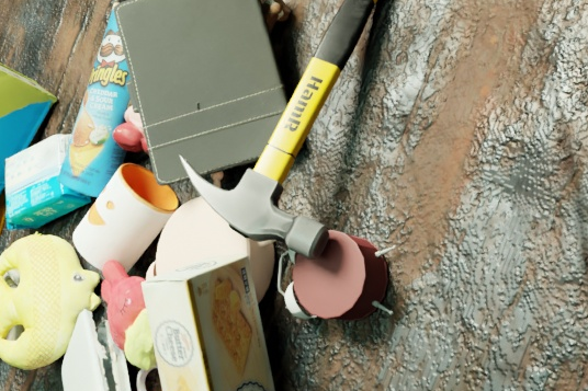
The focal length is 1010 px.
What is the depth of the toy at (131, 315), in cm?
110.1
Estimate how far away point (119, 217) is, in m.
1.127
